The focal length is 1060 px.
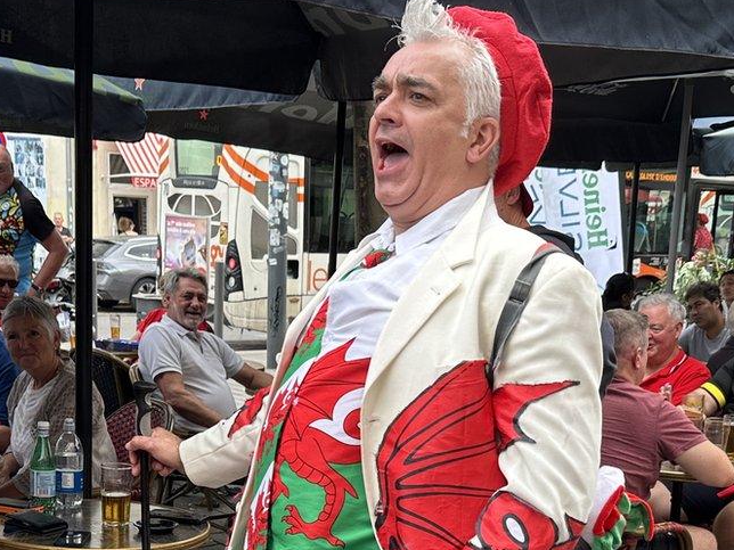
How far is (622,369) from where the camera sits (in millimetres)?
3909

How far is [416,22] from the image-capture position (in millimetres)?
1635

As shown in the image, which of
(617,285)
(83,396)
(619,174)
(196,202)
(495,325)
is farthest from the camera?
(196,202)

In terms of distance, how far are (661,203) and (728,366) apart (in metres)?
13.5

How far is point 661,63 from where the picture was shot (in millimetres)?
4052

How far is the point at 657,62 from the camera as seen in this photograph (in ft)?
13.3

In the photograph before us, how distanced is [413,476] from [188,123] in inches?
279

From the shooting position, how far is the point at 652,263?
57.0 ft

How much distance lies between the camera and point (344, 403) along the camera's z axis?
157 centimetres

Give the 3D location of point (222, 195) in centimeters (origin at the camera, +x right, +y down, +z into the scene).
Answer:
(-271, -150, 2015)

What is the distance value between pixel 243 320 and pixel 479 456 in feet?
55.1

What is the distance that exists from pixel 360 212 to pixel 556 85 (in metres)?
1.54

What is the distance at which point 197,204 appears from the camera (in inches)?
786

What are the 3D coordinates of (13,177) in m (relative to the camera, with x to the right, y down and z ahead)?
(-2.43, -0.67, 7.45)

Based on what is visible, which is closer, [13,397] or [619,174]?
[13,397]

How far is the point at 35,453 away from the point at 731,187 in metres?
18.3

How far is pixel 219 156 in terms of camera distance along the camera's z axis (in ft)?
65.2

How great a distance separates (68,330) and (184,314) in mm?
3646

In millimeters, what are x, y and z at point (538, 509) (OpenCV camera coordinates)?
(225, 308, 1375)

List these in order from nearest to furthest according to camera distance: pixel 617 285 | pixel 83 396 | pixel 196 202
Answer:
pixel 83 396
pixel 617 285
pixel 196 202

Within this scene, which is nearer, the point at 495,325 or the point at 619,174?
the point at 495,325

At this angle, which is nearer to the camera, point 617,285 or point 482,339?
point 482,339

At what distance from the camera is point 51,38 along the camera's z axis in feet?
14.6
